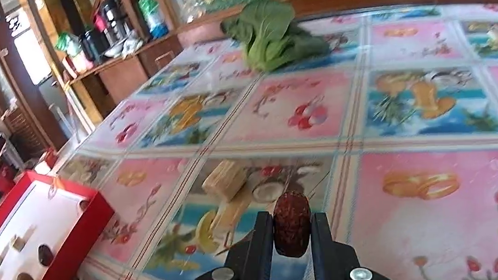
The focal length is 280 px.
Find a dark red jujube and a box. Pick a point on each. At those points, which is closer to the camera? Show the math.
Dark red jujube: at (292, 225), depth ≈ 11.6 cm
Box: at (63, 250), depth ≈ 17.9 cm
Depths: 11.6 < 17.9
Closer to the camera: dark red jujube
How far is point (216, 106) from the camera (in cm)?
36.0
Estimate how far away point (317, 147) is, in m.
0.238
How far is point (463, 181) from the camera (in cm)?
16.7
